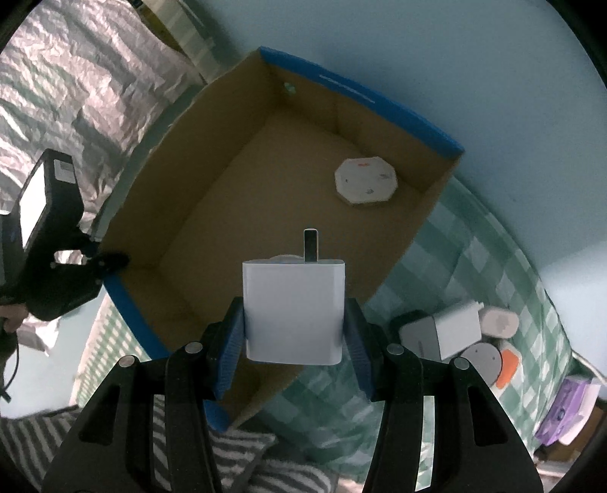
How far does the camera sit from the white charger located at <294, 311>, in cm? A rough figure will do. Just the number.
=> 10
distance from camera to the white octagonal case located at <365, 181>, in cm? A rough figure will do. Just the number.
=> 24
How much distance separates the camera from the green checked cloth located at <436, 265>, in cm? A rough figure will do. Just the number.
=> 23
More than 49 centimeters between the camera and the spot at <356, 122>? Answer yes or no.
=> no
